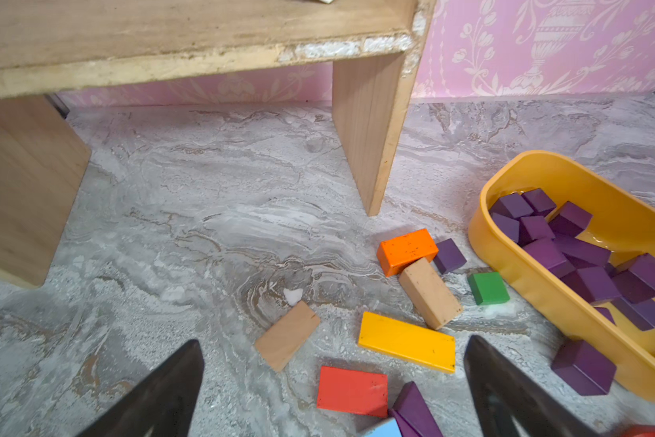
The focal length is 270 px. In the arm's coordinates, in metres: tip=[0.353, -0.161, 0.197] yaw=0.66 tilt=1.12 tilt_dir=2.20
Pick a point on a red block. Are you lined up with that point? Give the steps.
Red block: pixel (352, 391)
Where the gripper would land, going straight down: (323, 388)
Error right in the image ≈ 0.026 m
Error up in the image ≈ -0.001 m
Image right, in the arm's axes = (cos(yaw), sin(yaw)) = (cos(0.66), sin(0.66)) = (0.790, 0.613)
Image up, in the arm's axes = (-sin(yaw), cos(yaw)) = (-0.613, 0.790)
Move = error right × image right + error up × image up = 0.026 × (0.790, 0.613) + (-0.001) × (-0.613, 0.790) = (0.021, 0.015) m
Goal = tip + move = (0.353, -0.161) + (0.021, 0.015) = (0.374, -0.146) m
Length of the move = √(0.021² + 0.015²) = 0.026 m
Lined up (within 0.02 m)? 0.026 ≥ 0.02, so no
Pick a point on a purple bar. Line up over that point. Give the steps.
Purple bar: pixel (542, 249)
Where the gripper would land, going straight down: (323, 388)
Error right in the image ≈ 0.234 m
Error up in the image ≈ 0.117 m
Image right, in the arm's axes = (cos(yaw), sin(yaw)) = (cos(0.66), sin(0.66)) = (0.790, 0.613)
Image up, in the arm's axes = (-sin(yaw), cos(yaw)) = (-0.613, 0.790)
Move = error right × image right + error up × image up = 0.234 × (0.790, 0.613) + 0.117 × (-0.613, 0.790) = (0.113, 0.236) m
Goal = tip + move = (0.353, -0.161) + (0.113, 0.236) = (0.466, 0.075) m
Length of the move = √(0.113² + 0.236²) = 0.262 m
Lined up before the move (within 0.02 m)? 0.262 ≥ 0.02, so no
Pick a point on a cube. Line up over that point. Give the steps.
Cube: pixel (581, 365)
Where the gripper would land, going straight down: (323, 388)
Error right in the image ≈ 0.229 m
Error up in the image ≈ 0.016 m
Image right, in the arm's axes = (cos(yaw), sin(yaw)) = (cos(0.66), sin(0.66)) = (0.790, 0.613)
Image up, in the arm's axes = (-sin(yaw), cos(yaw)) = (-0.613, 0.790)
Move = error right × image right + error up × image up = 0.229 × (0.790, 0.613) + 0.016 × (-0.613, 0.790) = (0.171, 0.153) m
Goal = tip + move = (0.353, -0.161) + (0.171, 0.153) = (0.524, -0.008) m
Length of the move = √(0.171² + 0.153²) = 0.229 m
Lined up before the move (within 0.02 m)? 0.229 ≥ 0.02, so no
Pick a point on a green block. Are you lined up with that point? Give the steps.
Green block: pixel (486, 284)
Where the gripper would land, going straight down: (323, 388)
Error right in the image ≈ 0.175 m
Error up in the image ≈ 0.088 m
Image right, in the arm's axes = (cos(yaw), sin(yaw)) = (cos(0.66), sin(0.66)) = (0.790, 0.613)
Image up, in the arm's axes = (-sin(yaw), cos(yaw)) = (-0.613, 0.790)
Move = error right × image right + error up × image up = 0.175 × (0.790, 0.613) + 0.088 × (-0.613, 0.790) = (0.084, 0.177) m
Goal = tip + move = (0.353, -0.161) + (0.084, 0.177) = (0.437, 0.016) m
Length of the move = √(0.084² + 0.177²) = 0.196 m
Lined up (within 0.02 m)? 0.196 ≥ 0.02, so no
